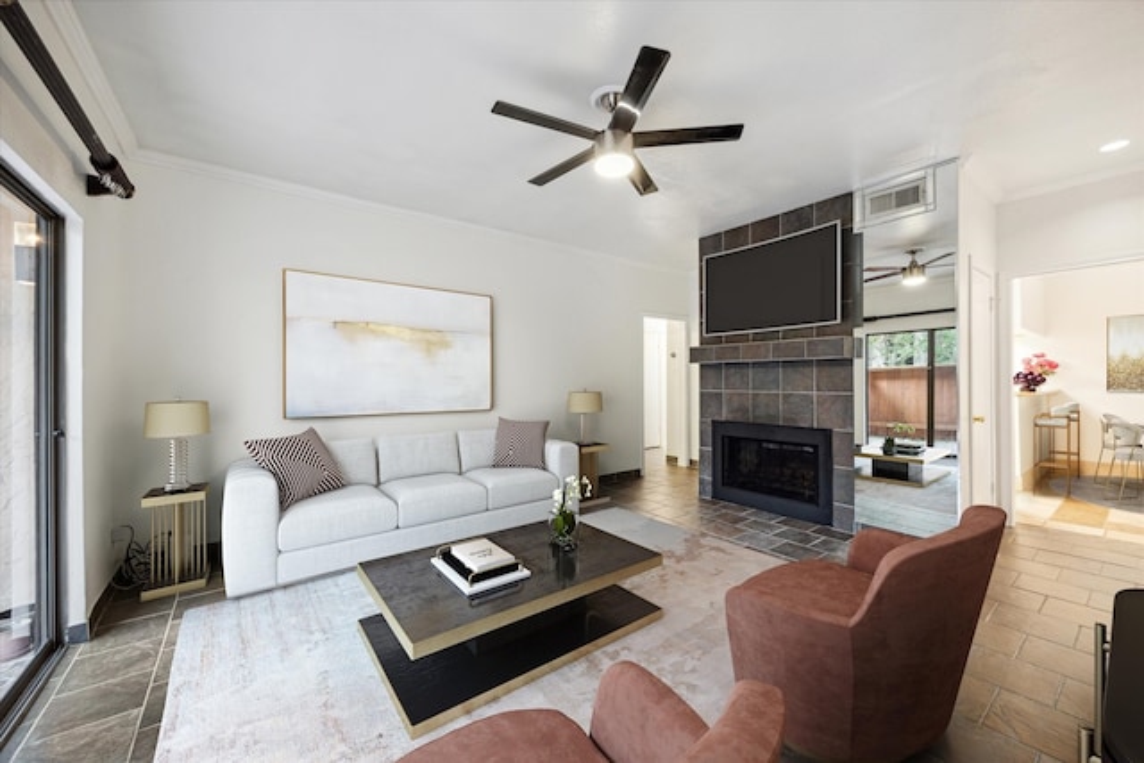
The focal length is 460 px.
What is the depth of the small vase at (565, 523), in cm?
255.7
